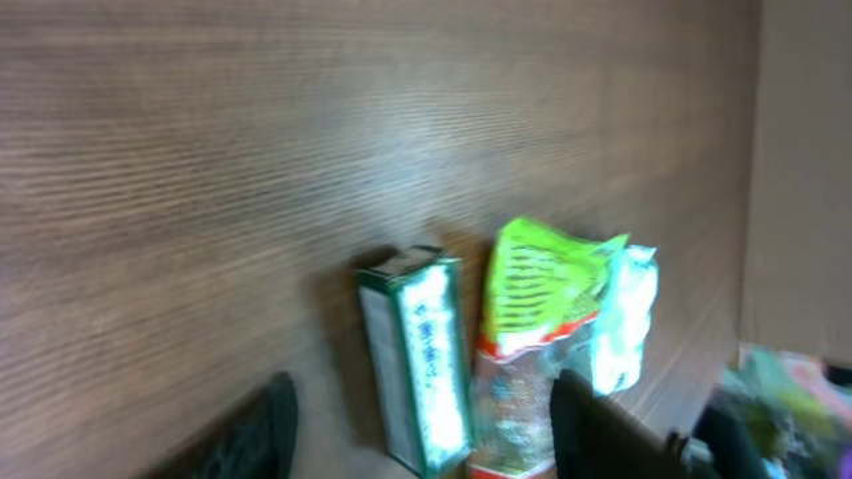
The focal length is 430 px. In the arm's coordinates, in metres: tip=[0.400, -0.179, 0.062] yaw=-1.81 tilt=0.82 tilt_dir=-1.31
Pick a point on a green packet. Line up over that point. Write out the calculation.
Green packet: at (406, 286)
Where the gripper would land: (270, 317)
Offset right in the picture ≈ 0.041 m
Offset up in the picture ≈ 0.010 m
Picture right, in the arm's axes = (cos(yaw), sin(yaw)) = (cos(-1.81), sin(-1.81)) = (-0.237, -0.972)
Picture up, in the arm's axes = (-sin(yaw), cos(yaw)) = (0.972, -0.237)
Move = offset right * picture right + offset up * picture up = 0.041 * (-0.237, -0.972) + 0.010 * (0.972, -0.237) = (0.000, -0.042) m
New position = tip + move = (0.400, -0.179) + (0.000, -0.042) = (0.400, -0.221) m
Length of the move = sqrt(0.000^2 + (-0.042)^2) = 0.042 m
Lined up before the move (within 0.02 m)? 0.042 >= 0.02, so no
